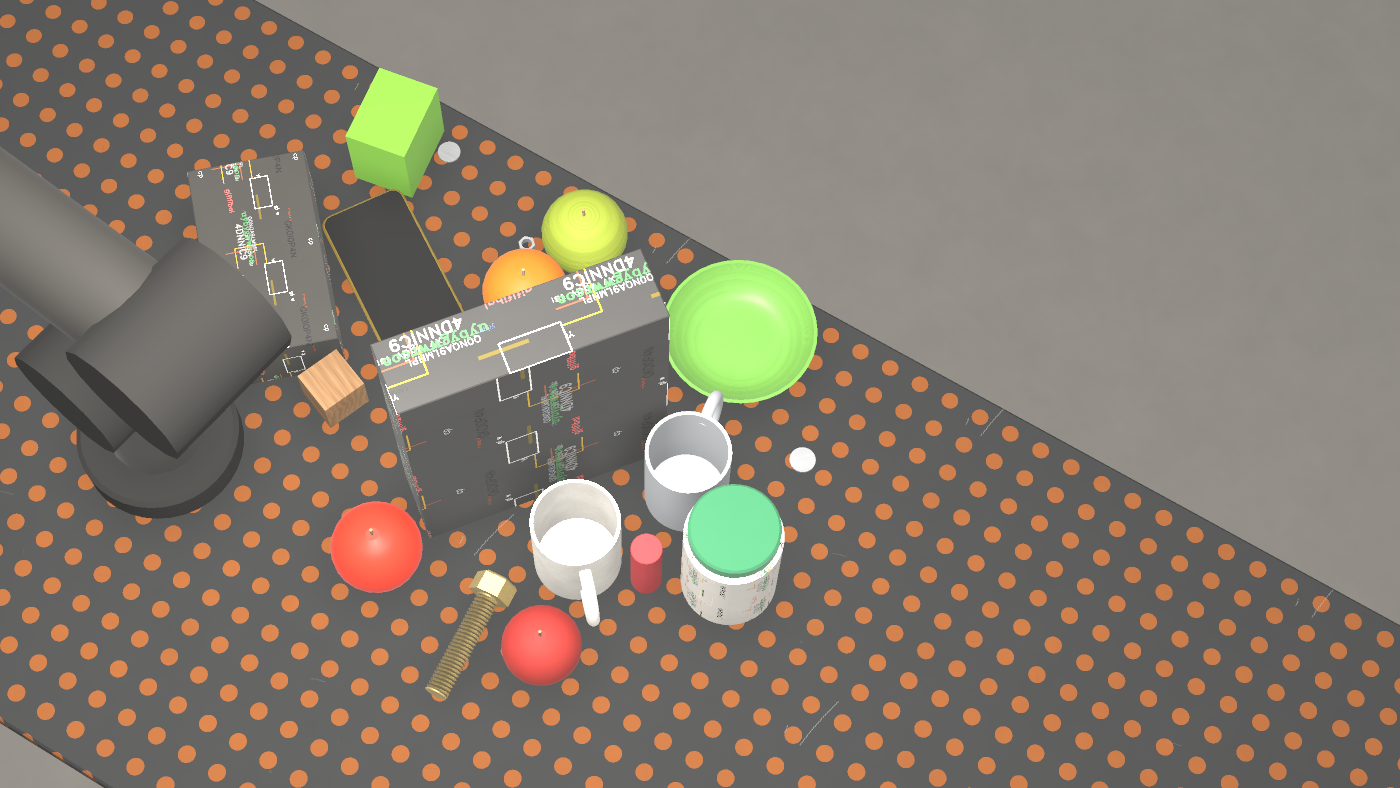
- The jar @ (731, 554) — depth? (Unit: centimeters) A rough figure will do. Use a full sentence.
- From the lens, the jar @ (731, 554) is about 178 cm away.
- From this vantage point, how far off is pixel (595, 87)? (Unit: centimeters) A rough figure will do. Use a full sentence.
- The range from the camera to pixel (595, 87) is 293 cm.
- the depth at the coin @ (449, 152)? (Unit: centimeters) A rough figure will do. Use a full sentence.
- Looking through the camera, the coin @ (449, 152) is about 205 cm away.
